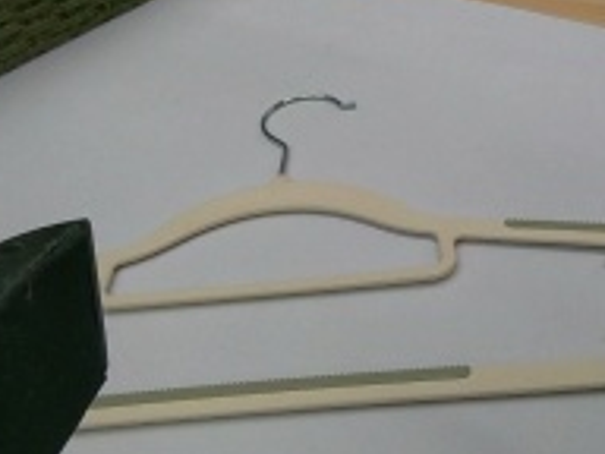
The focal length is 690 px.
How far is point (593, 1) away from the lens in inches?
18.41

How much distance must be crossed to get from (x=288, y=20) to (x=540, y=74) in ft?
0.601

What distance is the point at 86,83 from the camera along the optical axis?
17.59 inches

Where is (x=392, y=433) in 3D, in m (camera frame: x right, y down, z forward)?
(0.030, 0.068, 0.227)

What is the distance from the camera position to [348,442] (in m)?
0.227

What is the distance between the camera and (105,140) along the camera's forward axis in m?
0.392

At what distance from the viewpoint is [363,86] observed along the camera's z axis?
39.3 centimetres

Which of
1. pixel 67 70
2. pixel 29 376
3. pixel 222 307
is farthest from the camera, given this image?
pixel 67 70

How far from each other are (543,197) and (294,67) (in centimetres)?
18.8

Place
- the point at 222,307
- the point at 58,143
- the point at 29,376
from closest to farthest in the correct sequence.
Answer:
the point at 29,376 < the point at 222,307 < the point at 58,143

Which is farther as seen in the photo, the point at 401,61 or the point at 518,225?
the point at 401,61

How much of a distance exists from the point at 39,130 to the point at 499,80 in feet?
0.874

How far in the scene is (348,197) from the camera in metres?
0.318

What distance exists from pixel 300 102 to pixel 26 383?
12.74 inches

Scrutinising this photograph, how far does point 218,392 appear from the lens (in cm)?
25.0

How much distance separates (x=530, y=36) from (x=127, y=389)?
30.5 centimetres

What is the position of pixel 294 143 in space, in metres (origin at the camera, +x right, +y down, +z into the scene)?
(-0.003, -0.044, 0.361)

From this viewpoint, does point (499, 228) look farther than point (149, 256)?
No

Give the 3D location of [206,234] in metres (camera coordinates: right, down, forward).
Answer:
(-0.043, 0.003, 0.318)

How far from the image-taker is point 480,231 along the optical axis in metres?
0.284

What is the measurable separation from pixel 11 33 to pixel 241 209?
246mm

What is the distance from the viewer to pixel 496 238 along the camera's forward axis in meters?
0.281

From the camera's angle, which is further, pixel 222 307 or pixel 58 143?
pixel 58 143
